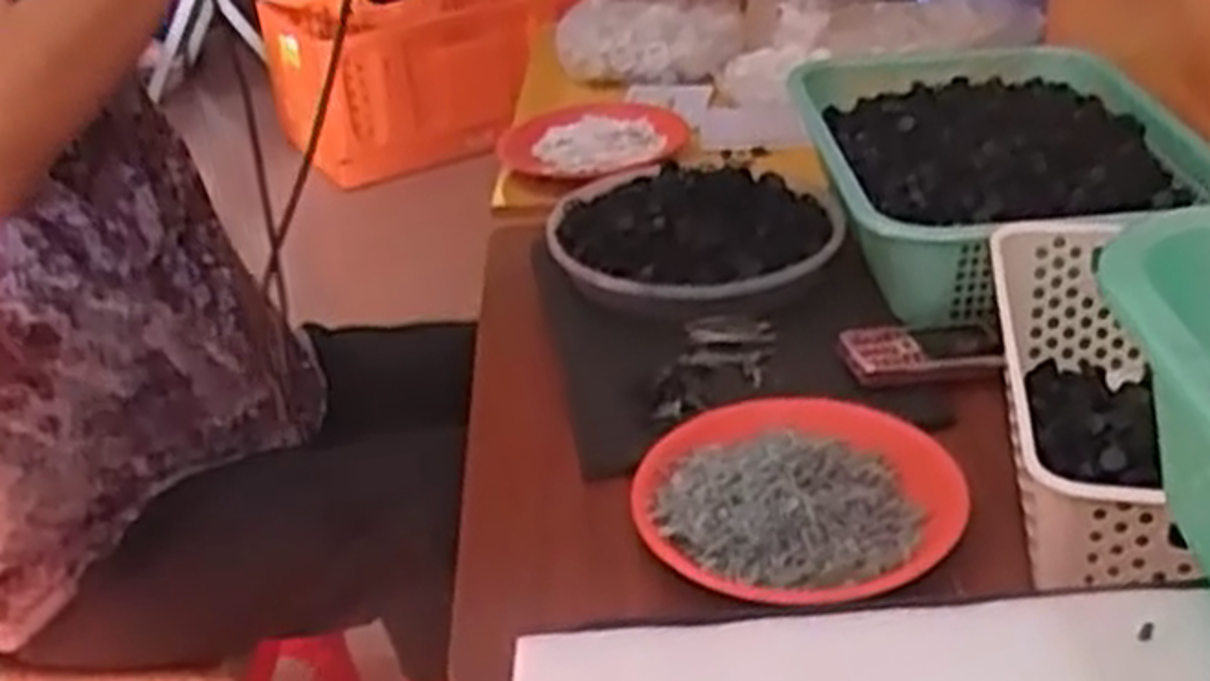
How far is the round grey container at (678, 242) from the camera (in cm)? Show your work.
Edge pixels: (544, 238), (846, 238)
Physical size ≈ 24.0 cm
Apparent size = 846 − 544 = 302 px
Focal length ≈ 1410 px
Distance = focal length × physical size / apparent size = 1410 × 24.0 / 302 = 112.1 cm
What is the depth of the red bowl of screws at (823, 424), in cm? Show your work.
Edge pixels: (629, 502), (970, 502)
Physical size ≈ 20.4 cm
Apparent size = 970 − 629 = 341 px
Distance = focal length × physical size / apparent size = 1410 × 20.4 / 341 = 84.4 cm
